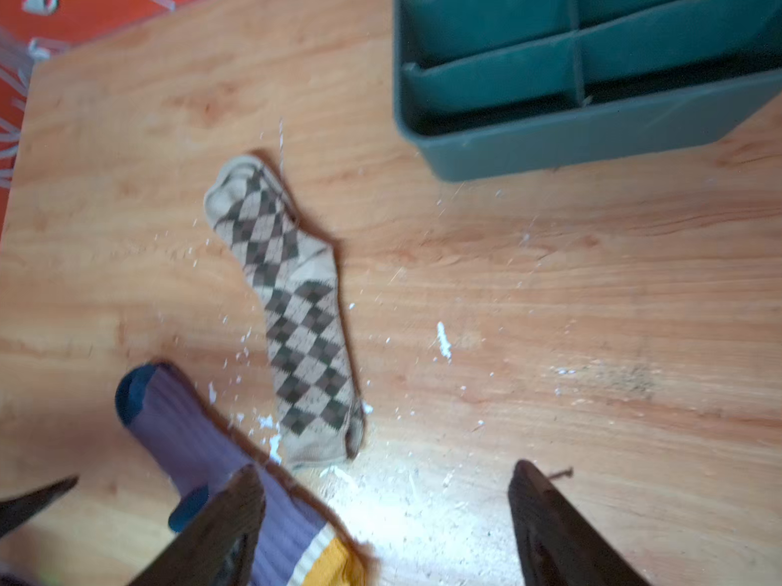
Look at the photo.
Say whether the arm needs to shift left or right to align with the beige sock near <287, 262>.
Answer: left
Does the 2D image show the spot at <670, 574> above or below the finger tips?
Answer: below
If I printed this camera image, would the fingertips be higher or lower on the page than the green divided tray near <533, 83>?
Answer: lower
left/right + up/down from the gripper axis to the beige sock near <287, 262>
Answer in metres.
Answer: left: 0.097 metres; down: 0.039 metres
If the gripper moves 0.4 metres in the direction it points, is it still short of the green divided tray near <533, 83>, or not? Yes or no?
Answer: no
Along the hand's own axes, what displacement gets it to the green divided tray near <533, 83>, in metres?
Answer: right: 0.112 metres; up: 0.104 metres; forward: 0.228 metres
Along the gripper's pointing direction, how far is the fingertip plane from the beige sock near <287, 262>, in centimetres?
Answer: 24.7 centimetres
